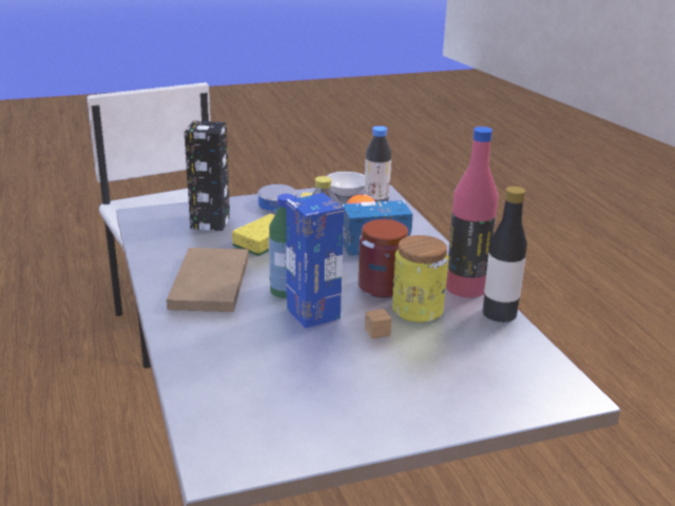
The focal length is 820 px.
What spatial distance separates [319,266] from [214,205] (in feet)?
1.387

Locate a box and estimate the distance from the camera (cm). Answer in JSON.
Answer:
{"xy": [207, 175], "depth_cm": 163.8}

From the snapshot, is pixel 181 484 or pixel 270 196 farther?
pixel 270 196

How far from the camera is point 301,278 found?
4.385 feet

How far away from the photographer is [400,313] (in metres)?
1.391

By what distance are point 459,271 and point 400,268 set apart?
14.6cm

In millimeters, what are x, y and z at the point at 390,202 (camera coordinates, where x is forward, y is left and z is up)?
(1636, -106, 100)

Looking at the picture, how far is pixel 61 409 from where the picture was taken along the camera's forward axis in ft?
8.550

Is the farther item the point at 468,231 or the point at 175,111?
the point at 175,111

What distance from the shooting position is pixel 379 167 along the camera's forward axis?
1.784 m

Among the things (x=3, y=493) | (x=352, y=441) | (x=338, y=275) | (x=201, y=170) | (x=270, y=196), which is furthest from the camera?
(x=3, y=493)

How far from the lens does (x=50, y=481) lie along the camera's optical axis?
2319mm

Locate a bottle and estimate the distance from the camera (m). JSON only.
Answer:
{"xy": [506, 261], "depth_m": 1.345}

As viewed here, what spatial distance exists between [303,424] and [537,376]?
375mm

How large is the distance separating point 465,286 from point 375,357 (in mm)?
259

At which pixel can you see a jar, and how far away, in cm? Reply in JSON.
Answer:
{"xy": [379, 256], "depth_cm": 142.0}

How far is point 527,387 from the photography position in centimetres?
123.2

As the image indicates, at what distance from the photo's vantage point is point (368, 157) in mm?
1787

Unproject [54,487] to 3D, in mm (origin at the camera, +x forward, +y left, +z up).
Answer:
(2297, 792, -656)

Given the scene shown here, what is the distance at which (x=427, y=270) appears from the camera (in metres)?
1.337
